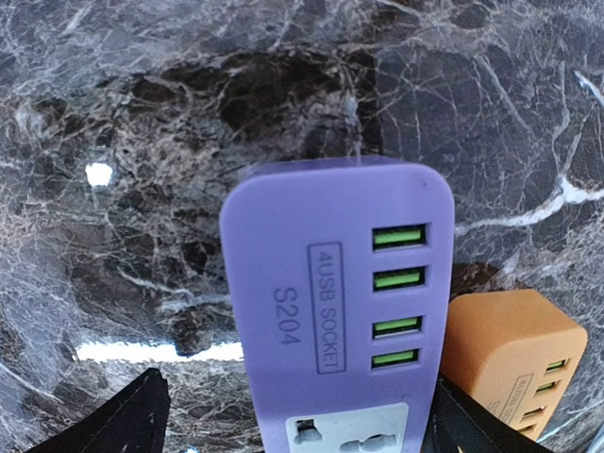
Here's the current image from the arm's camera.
> Which direction should a lid resting on the orange strip at (514, 363) be shifted in the image to cover the purple strip at (335, 302) instead, right or left?
left
> If the arm was aimed at the orange strip at (514, 363) but stopped at the purple strip at (335, 302), on which side of its target did it miss, left or right?
left
